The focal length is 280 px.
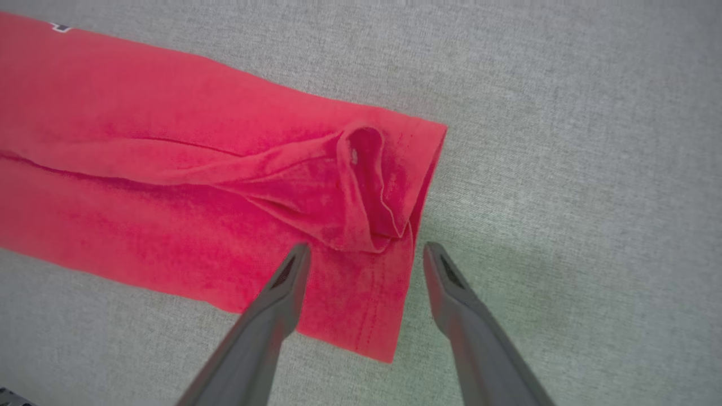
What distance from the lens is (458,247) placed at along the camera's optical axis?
5.50 inches

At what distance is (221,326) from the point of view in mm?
150

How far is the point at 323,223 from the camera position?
132 mm

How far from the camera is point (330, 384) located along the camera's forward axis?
0.468ft

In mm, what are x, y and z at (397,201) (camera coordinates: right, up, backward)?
(17, 0, -130)

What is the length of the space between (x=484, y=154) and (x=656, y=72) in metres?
0.116

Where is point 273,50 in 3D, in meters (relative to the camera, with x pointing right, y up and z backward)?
(-0.051, 0.088, -0.161)

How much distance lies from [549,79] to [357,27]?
111mm

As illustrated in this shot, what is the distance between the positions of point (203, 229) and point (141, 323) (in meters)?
0.073

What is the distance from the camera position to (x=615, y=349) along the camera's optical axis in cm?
12.8

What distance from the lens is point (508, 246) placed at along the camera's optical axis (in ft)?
0.452

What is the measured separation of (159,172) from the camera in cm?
13.8

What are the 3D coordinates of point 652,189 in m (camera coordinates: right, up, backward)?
(0.150, 0.006, -0.137)

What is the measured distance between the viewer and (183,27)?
0.551 feet

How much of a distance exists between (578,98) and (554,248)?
83mm

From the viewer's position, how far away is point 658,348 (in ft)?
0.412

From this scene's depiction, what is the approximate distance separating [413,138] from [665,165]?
13.6 cm

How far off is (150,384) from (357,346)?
127mm
